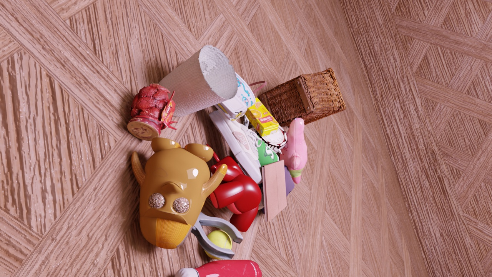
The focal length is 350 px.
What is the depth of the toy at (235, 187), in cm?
86.9
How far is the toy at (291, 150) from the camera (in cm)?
120.4
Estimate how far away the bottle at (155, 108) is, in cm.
76.5
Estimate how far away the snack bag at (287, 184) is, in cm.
110.4
